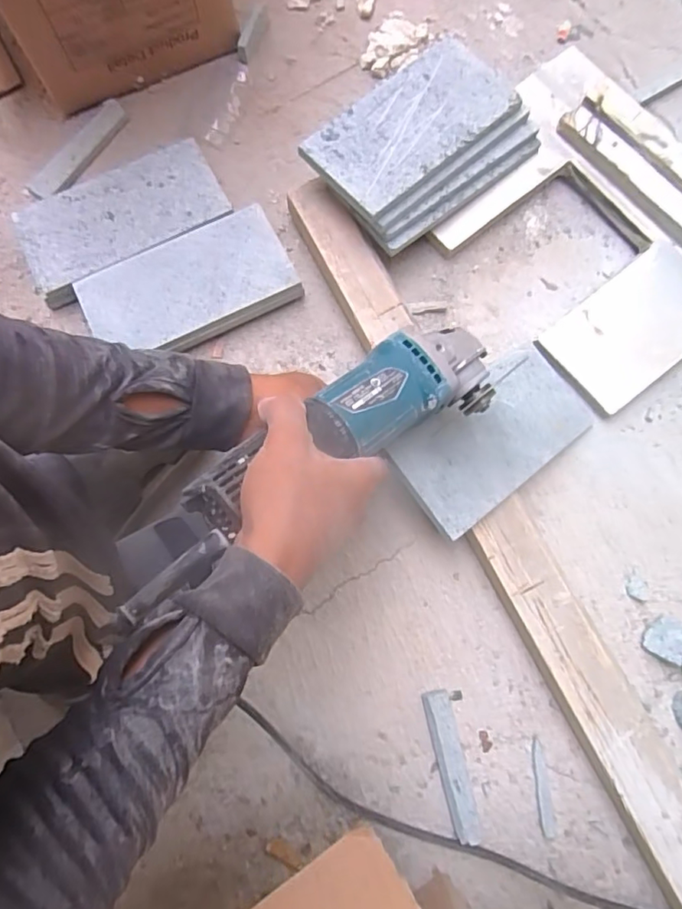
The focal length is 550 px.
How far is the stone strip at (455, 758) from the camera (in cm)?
45.9
